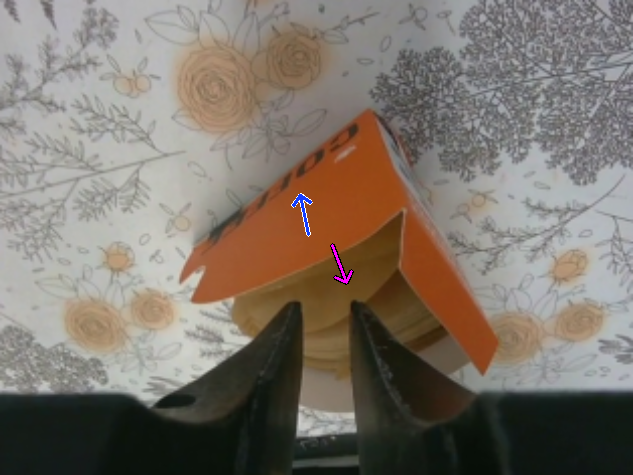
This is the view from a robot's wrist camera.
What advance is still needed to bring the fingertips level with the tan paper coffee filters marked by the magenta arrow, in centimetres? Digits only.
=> 1.9
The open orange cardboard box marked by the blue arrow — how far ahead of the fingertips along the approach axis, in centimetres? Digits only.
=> 6.0
